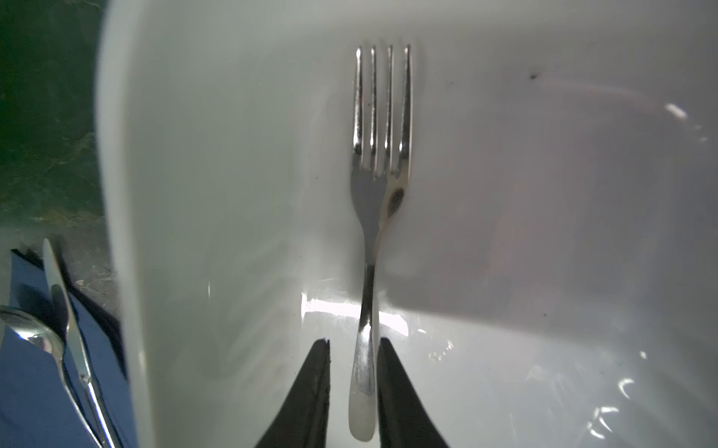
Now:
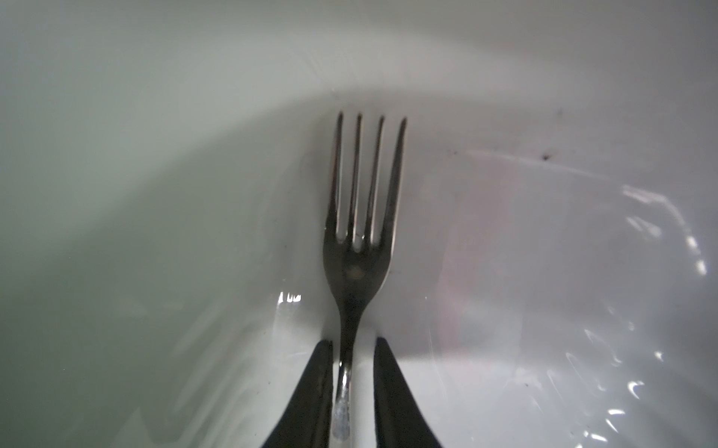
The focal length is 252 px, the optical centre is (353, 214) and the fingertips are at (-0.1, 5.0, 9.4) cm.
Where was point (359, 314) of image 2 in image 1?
[379, 237]
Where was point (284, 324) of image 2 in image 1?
[318, 250]
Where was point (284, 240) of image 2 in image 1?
[319, 174]
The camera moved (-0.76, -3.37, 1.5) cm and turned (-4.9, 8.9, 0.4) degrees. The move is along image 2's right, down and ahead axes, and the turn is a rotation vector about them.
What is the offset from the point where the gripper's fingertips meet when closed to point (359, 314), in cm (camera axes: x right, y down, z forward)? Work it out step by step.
Match in image 1: (379, 237)
Lens distortion: small
Corrected for the turn = (379, 237) rotated by (4.9, -8.9, -0.4) degrees = (340, 215)
Disparity in y = 215 - 314 = -99 px
Pixels from centre = 215 - 214 = 1 px
Depth = (focal length * move down - pixels from centre * move ahead) / disparity = (252 * (-3.37) - 1 * 1.5) / (-99) = (-849.24 - 1.5) / (-99) = -850.74 / (-99) = 8.6 cm
Right of the camera: about 0.2 cm
Down from the camera: about 3.2 cm
From the fingertips = (right, down, depth) - fingertips = (0.2, 3.2, 8.6) - (-0.1, 5.0, 9.4) = (0.3, -1.8, -0.8) cm
Would closing now pinch that exact spot? no
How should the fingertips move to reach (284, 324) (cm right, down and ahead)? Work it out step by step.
Match in image 1: (318, 250)
Lens distortion: small
Corrected for the turn = (318, 250) rotated by (4.9, -8.9, -0.4) degrees = (278, 229)
Disparity in y = 229 - 324 = -95 px
Pixels from centre = 229 - 214 = 15 px
Depth = (focal length * move down - pixels from centre * move ahead) / disparity = (252 * (-3.37) - 15 * 1.5) / (-95) = (-849.24 - 22.5) / (-95) = -871.74 / (-95) = 9.2 cm
Right of the camera: about -2.5 cm
Down from the camera: about 3.7 cm
From the fingertips = (right, down, depth) - fingertips = (-2.5, 3.7, 9.2) - (-0.1, 5.0, 9.4) = (-2.4, -1.3, -0.2) cm
Would closing now pinch that exact spot? maybe
